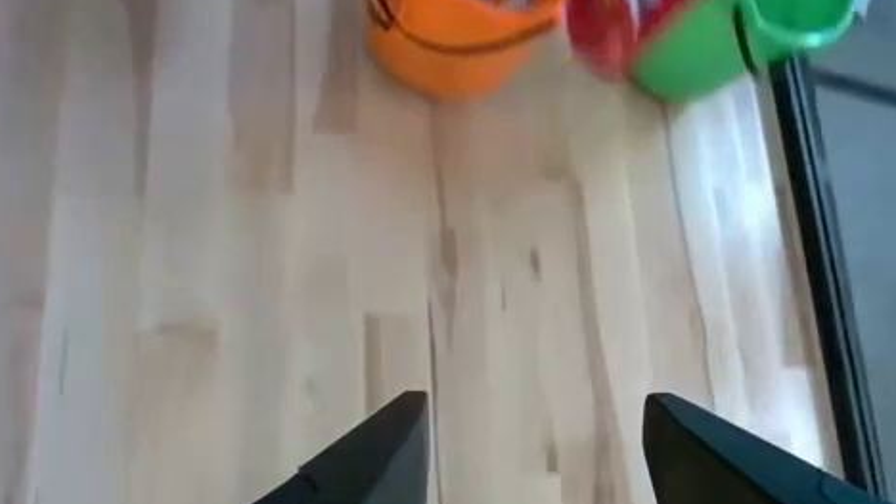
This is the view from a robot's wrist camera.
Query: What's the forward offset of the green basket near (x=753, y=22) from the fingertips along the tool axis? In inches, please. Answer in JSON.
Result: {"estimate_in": 14.2}
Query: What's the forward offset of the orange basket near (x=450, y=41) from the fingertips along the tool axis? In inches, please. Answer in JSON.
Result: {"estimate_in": 11.7}
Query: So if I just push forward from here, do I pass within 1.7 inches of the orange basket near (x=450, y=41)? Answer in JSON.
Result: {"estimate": false}
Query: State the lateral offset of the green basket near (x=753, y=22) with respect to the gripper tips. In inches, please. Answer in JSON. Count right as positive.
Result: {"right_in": 6.3}
